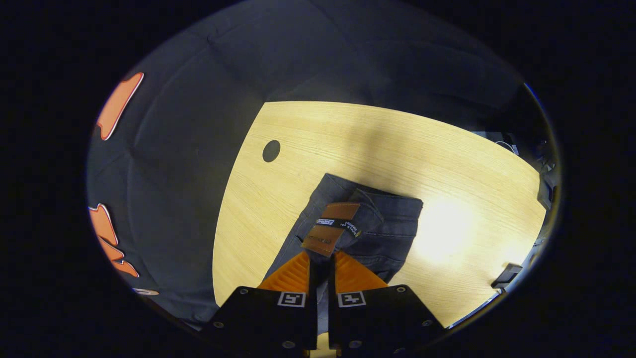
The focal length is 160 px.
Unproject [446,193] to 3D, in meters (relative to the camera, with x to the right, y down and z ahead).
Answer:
(0.174, 0.016, 0.166)

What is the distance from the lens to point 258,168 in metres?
0.350

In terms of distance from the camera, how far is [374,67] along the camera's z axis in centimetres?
42.7

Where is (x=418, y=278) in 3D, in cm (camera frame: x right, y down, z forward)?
(14.1, 15.3, 15.3)

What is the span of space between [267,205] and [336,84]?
54.9 cm

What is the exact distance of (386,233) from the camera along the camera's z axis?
0.601ft

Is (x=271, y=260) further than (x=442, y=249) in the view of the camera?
Yes

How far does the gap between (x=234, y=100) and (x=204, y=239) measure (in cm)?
49.2

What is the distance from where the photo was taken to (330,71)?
44.3cm

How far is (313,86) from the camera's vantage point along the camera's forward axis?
48.9 cm

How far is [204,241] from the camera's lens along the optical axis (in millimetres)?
395

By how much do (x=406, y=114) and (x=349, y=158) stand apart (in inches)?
5.32

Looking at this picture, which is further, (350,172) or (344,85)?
(344,85)

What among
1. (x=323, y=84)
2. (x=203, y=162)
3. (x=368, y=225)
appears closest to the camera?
(x=368, y=225)

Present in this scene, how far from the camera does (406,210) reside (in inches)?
7.16

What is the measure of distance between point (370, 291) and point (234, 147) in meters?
0.462

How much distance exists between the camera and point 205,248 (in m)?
0.404

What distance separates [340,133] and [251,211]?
0.264 meters

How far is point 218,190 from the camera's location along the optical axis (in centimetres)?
39.3

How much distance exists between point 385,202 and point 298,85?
20.62 inches

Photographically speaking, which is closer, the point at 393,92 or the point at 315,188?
the point at 315,188

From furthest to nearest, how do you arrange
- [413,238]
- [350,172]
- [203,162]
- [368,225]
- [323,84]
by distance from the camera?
[323,84], [203,162], [350,172], [413,238], [368,225]

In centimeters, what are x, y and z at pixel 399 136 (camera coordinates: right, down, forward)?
(12.4, -8.1, 21.5)
